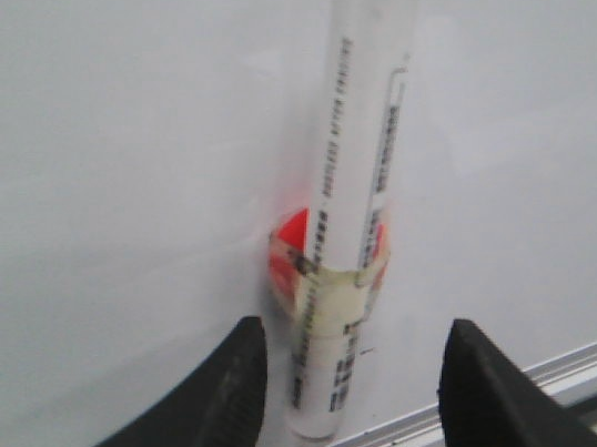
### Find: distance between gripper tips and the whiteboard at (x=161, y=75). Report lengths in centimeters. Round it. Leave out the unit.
7

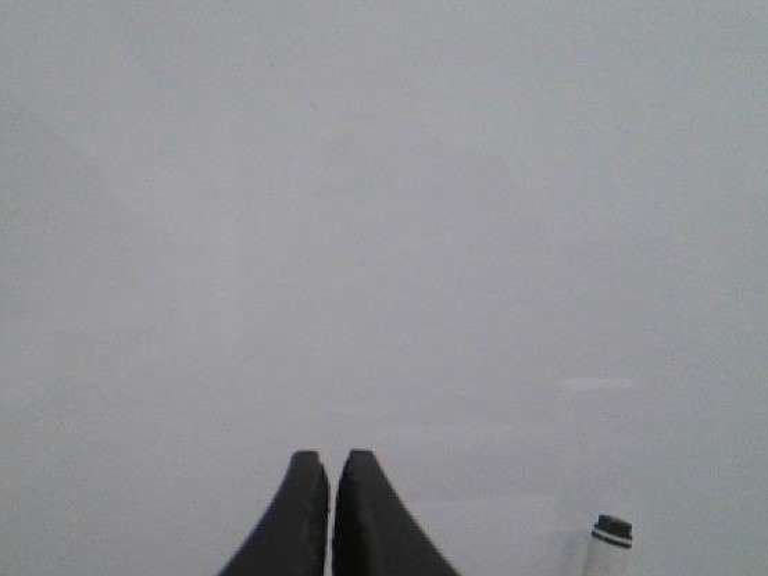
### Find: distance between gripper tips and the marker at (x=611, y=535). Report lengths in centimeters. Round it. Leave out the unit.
20

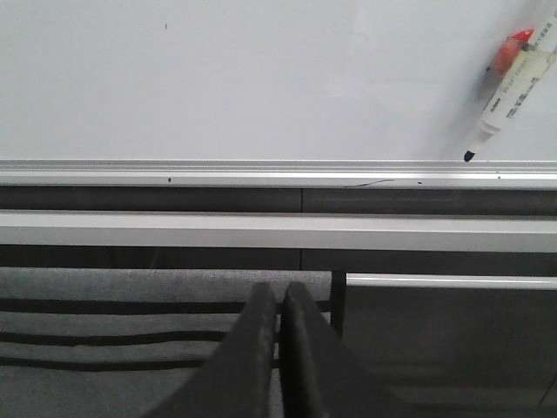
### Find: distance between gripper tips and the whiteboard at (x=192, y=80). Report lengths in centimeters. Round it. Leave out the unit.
18

